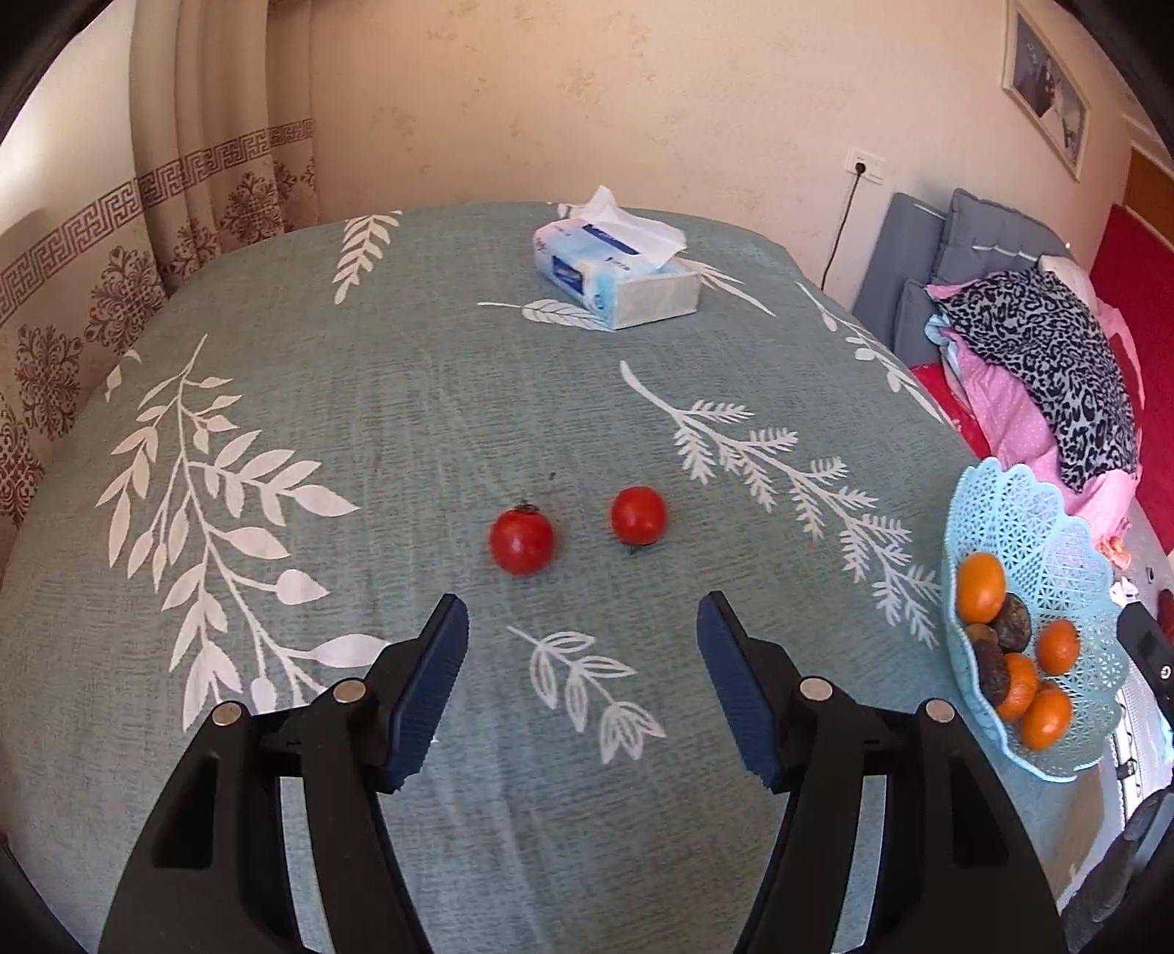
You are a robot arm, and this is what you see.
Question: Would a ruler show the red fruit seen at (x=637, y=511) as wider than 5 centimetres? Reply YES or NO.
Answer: NO.

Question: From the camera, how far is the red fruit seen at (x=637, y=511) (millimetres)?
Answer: Depth: 202 millimetres.

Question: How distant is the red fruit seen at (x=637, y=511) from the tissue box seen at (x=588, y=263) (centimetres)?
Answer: Straight line: 21.3 centimetres.

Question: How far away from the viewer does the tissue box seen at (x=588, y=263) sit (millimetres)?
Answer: It's about 314 millimetres away.

